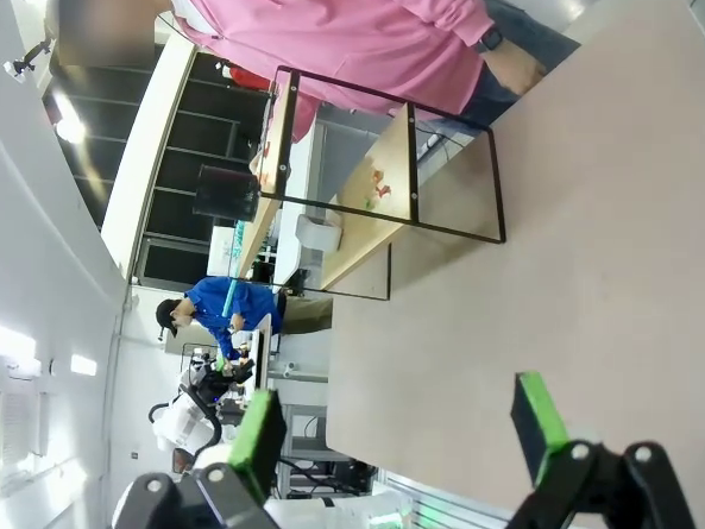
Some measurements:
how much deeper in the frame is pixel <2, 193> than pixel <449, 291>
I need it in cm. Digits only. 105.7
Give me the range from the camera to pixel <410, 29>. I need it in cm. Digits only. 61.7
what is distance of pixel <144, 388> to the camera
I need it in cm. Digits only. 459.2
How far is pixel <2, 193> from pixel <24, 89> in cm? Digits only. 57.2
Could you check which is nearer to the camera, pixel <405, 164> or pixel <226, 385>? pixel <405, 164>
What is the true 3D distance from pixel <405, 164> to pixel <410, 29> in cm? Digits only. 24.6
